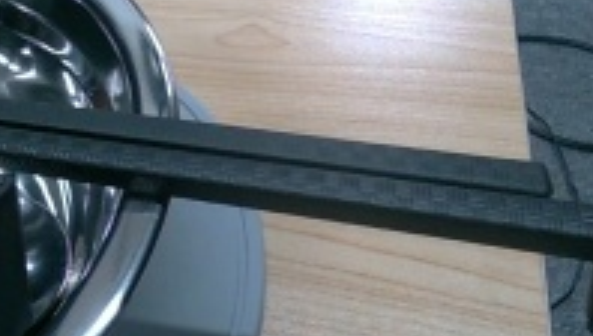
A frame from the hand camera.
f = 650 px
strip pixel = <112, 148>
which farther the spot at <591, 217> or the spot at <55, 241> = the spot at <55, 241>
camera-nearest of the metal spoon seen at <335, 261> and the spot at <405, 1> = can't see any metal spoon
